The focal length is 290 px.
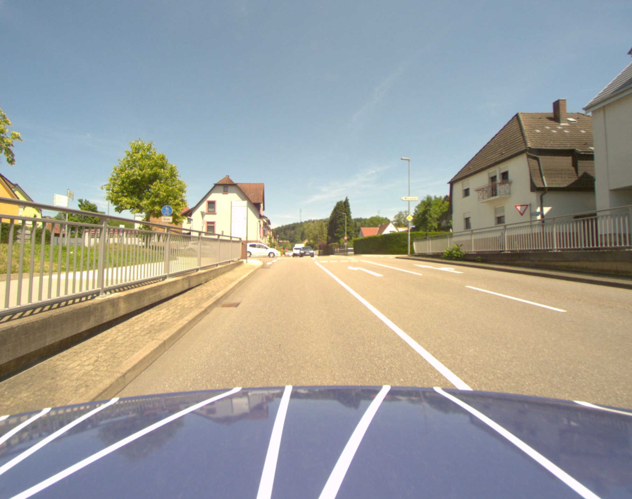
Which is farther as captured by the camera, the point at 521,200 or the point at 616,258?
the point at 521,200

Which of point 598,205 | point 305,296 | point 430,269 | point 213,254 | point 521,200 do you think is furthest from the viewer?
point 521,200

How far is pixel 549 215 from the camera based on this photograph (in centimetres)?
1956

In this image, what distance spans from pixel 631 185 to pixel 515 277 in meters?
8.84

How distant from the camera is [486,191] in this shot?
2405 cm

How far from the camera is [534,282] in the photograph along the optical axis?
34.1ft

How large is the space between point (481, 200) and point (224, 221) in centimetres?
2877

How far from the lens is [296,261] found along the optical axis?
22.7 metres

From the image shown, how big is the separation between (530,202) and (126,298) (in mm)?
23012

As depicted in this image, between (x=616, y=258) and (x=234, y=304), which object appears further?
(x=616, y=258)

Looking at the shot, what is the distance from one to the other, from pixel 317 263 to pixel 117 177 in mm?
16070

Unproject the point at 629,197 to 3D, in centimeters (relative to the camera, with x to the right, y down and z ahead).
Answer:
(1542, -263, 1591)

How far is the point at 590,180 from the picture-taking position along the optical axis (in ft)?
65.4

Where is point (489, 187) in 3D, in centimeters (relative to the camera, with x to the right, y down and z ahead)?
(1319, -485, 2372)

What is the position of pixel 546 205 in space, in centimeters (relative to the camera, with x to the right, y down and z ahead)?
(1426, -279, 1959)

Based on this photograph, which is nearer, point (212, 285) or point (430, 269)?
point (212, 285)

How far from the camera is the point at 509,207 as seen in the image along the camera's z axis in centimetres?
2177

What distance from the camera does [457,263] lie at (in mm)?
16509

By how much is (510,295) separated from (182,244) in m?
8.80

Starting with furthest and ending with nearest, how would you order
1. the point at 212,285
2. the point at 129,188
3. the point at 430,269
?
the point at 129,188
the point at 430,269
the point at 212,285

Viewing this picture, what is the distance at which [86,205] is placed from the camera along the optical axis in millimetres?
51954

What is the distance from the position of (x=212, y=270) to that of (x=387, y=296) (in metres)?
6.51

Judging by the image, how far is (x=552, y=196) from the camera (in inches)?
773
